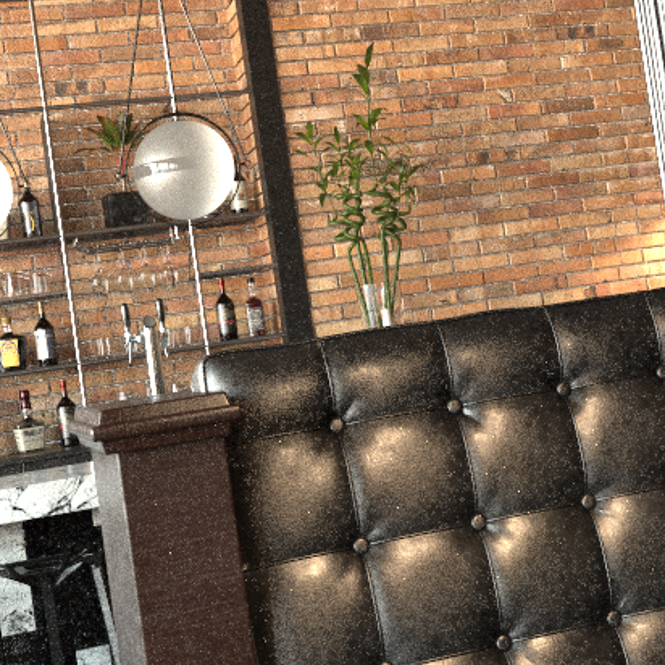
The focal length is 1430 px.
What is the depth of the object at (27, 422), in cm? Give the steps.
Edge pixels: (22, 389), (33, 452)
True span ≈ 28.2 cm
Apparent span = √((33 - 22)² + (452 - 389)²) = 64 px
Depth = focal length × true span / apparent span = 1430 × 28.2 / 64 = 630.1 cm
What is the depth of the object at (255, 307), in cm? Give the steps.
Edge pixels: (251, 276), (257, 337)
True span ≈ 28.7 cm
Apparent span = √((257 - 251)² + (337 - 276)²) = 61 px
Depth = focal length × true span / apparent span = 1430 × 28.7 / 61 = 672.8 cm
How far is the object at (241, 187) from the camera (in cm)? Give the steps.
Edge pixels: (241, 161), (239, 214)
True span ≈ 25.3 cm
Apparent span = √((241 - 239)² + (214 - 161)²) = 53 px
Depth = focal length × true span / apparent span = 1430 × 25.3 / 53 = 682.6 cm
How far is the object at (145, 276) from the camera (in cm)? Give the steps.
Edge pixels: (148, 242), (146, 290)
True span ≈ 21.8 cm
Apparent span = √((148 - 146)² + (290 - 242)²) = 48 px
Depth = focal length × true span / apparent span = 1430 × 21.8 / 48 = 649.5 cm
